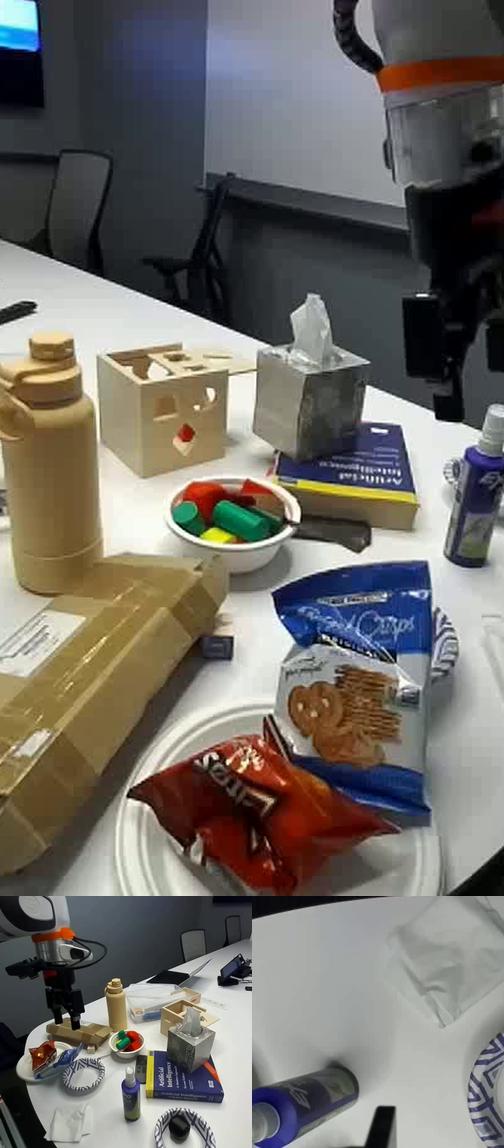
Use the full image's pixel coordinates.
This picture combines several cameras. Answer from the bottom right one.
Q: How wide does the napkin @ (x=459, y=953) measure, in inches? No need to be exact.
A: 5
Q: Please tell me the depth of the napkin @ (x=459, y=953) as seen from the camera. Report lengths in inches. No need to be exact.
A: 16
